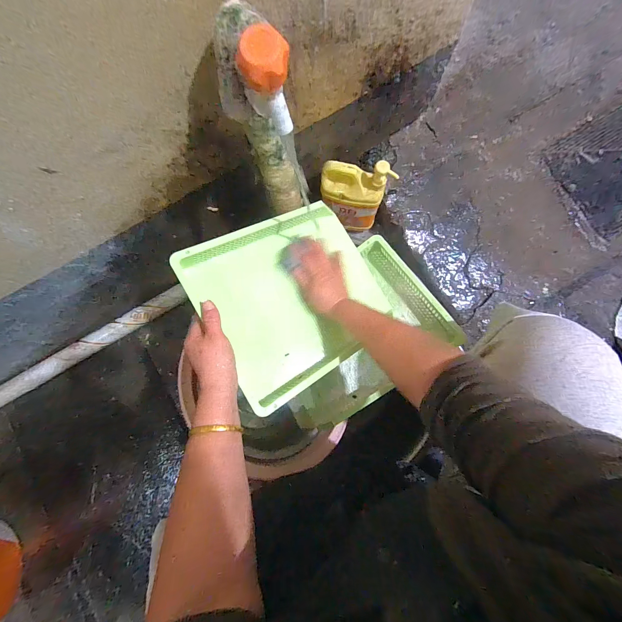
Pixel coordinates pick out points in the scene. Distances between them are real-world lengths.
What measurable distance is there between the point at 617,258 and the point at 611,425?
2.154 ft

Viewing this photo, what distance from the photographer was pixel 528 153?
72.0 cm

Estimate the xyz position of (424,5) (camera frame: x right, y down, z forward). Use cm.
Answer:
(17.6, -47.3, 43.0)

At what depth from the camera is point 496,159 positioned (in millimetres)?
718

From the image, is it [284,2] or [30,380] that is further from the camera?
[30,380]

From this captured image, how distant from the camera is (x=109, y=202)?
1.412 feet

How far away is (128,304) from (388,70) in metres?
0.776

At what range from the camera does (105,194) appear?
0.416 m

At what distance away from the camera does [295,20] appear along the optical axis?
353mm

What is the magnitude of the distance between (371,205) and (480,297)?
1.189 ft

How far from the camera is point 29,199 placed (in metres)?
0.362

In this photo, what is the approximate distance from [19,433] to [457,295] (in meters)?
1.217

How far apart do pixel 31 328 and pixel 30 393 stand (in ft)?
0.882

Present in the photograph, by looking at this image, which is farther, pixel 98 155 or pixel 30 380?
pixel 30 380

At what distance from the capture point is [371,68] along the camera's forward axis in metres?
0.481

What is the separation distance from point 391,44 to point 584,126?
66.1 centimetres

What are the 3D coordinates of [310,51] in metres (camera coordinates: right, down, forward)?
(0.000, -0.370, 0.396)

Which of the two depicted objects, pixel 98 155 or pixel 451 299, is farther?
pixel 451 299

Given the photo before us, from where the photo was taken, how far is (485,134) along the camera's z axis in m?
0.715

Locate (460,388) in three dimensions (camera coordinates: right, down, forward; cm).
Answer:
(14.0, 7.2, 25.9)

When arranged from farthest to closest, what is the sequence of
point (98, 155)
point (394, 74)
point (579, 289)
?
point (579, 289) > point (394, 74) > point (98, 155)

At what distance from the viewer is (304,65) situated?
408mm

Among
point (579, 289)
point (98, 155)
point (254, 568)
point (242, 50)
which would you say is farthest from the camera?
point (579, 289)
